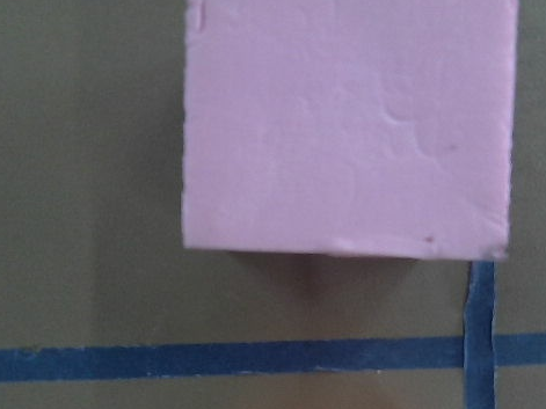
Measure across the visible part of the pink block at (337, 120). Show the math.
Actual size ≈ 6.2 cm
Opposite edges: (184, 117), (512, 124)
Apparent size = √((512 - 184)² + (124 - 117)²) = 328 px
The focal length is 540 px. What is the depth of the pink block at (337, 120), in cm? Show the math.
Depth = focal length · actual size / apparent size = 540 · 6.2 / 328 = 10.2 cm
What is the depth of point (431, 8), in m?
0.10
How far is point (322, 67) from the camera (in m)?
0.10
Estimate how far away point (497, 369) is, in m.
0.17
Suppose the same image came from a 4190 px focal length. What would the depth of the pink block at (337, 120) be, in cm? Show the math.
Depth = focal length · actual size / apparent size = 4190 · 6.2 / 328 = 79.2 cm
